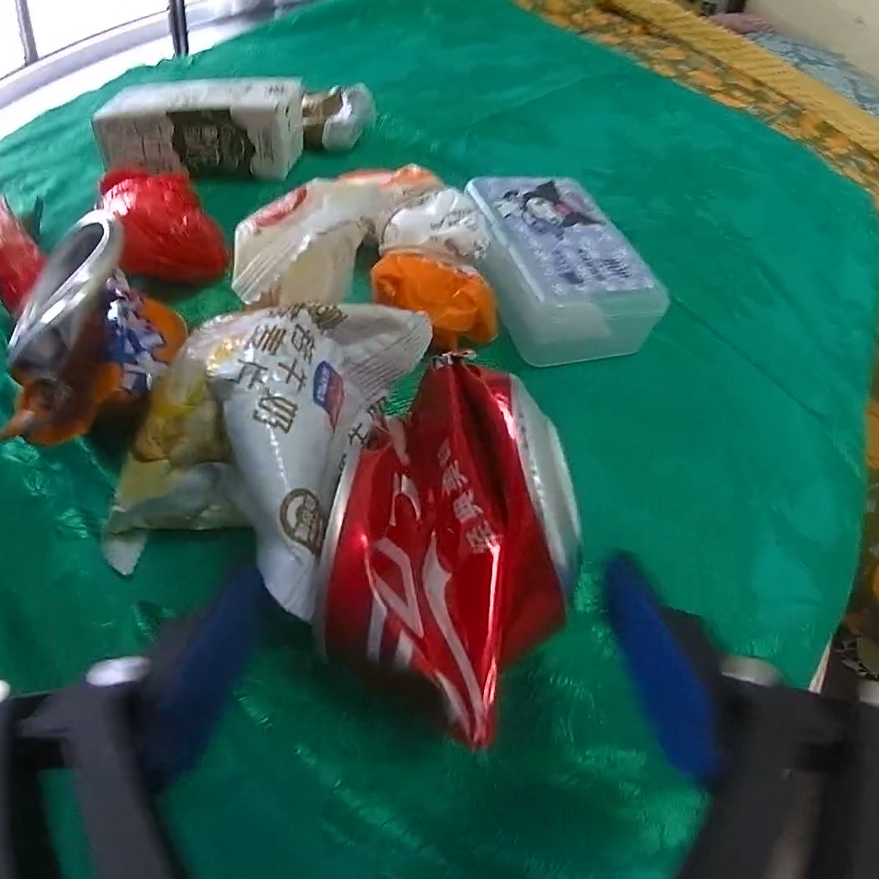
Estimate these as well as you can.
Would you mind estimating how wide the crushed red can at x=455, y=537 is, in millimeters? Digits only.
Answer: 51
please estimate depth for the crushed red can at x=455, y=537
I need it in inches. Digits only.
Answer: 4.2
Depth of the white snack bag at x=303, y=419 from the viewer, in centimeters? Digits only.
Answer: 11.3
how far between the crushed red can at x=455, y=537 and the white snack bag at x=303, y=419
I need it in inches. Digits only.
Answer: 1.7
